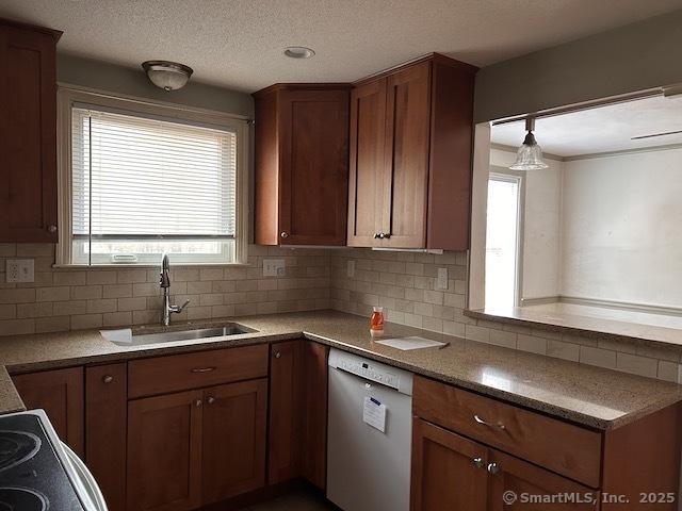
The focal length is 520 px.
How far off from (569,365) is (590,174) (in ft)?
11.1

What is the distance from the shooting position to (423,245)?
2516 millimetres

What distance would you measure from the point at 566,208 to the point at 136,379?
438 centimetres

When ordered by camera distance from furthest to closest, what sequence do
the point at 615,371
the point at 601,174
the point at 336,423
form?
the point at 601,174, the point at 336,423, the point at 615,371

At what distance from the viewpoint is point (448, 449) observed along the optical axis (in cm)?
195

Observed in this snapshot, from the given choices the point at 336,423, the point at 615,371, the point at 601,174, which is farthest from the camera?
the point at 601,174

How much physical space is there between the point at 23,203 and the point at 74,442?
102 cm

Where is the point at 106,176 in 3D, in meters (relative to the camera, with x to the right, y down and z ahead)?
(-1.25, -0.42, 2.75)

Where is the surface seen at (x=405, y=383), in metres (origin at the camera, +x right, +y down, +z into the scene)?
(0.26, 0.53, 2.12)

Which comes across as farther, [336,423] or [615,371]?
[336,423]

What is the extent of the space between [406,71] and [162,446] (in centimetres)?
213

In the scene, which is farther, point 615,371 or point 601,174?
point 601,174

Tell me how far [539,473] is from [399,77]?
1.91 metres

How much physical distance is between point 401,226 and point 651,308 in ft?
10.3

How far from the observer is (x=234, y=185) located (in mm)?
3191

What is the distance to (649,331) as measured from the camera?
2.12 meters

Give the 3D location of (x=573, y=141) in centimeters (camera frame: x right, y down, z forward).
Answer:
(197, -97, 437)

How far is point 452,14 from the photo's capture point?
1.97 m

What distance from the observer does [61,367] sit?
2.06 m

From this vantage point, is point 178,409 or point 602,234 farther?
point 602,234

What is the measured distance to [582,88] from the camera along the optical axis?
7.15ft

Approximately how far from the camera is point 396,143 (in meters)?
2.67

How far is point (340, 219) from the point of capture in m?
3.02
